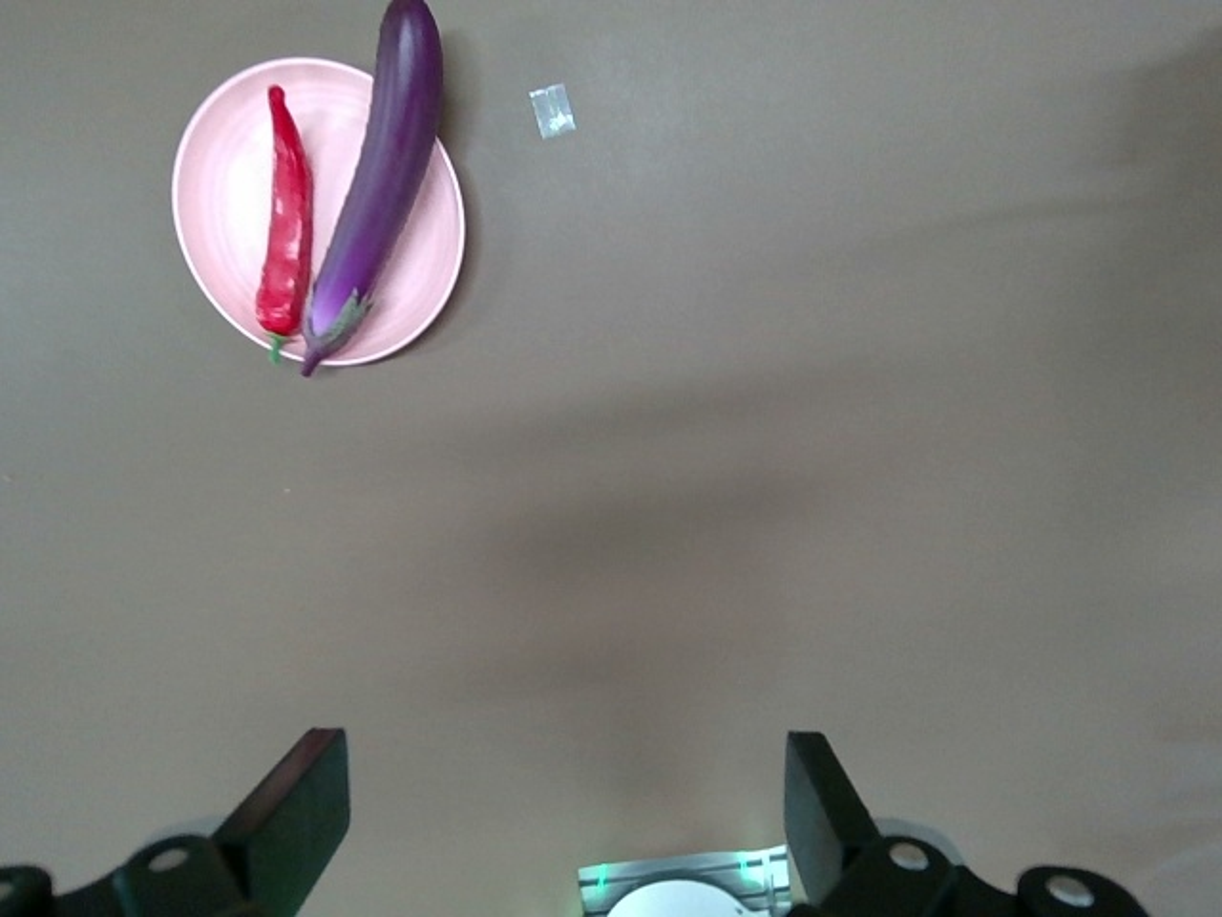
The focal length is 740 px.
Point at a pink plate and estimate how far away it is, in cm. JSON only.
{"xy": [222, 167], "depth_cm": 50.7}
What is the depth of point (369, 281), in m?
0.496
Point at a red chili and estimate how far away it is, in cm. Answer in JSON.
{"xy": [291, 234], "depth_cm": 50.0}
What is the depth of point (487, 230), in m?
0.525
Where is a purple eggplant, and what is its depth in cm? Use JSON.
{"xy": [405, 106], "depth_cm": 44.6}
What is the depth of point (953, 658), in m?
0.615
